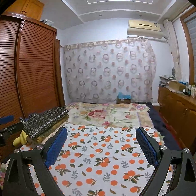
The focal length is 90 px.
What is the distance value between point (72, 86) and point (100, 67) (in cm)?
87.5

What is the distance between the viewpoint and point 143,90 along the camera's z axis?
6.633 ft

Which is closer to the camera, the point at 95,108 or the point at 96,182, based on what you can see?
the point at 96,182

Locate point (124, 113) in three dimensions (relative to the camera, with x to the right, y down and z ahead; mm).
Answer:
(371, 213, 1267)

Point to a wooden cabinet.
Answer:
(182, 108)

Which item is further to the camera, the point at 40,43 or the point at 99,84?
the point at 99,84

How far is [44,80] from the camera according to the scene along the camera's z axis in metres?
1.136

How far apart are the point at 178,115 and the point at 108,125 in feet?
3.988

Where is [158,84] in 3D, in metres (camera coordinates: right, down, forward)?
(1.456, -0.344, 1.912)

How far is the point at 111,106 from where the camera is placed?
150.7 cm

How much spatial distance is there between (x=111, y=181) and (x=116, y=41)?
7.668 ft

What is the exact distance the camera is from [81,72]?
224.7 centimetres

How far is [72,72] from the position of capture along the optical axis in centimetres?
228.3

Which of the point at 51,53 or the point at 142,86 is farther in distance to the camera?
the point at 142,86

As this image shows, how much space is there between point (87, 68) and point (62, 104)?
3.555ft

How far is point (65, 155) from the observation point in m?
0.321

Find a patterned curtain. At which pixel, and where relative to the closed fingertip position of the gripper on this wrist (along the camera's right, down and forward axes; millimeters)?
[110,71], offset (268, -671, 1982)

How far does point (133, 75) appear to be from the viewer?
2.014 meters

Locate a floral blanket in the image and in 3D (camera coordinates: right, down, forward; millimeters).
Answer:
(106, 114), at (121, 228, 1256)

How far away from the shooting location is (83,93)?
93.59 inches
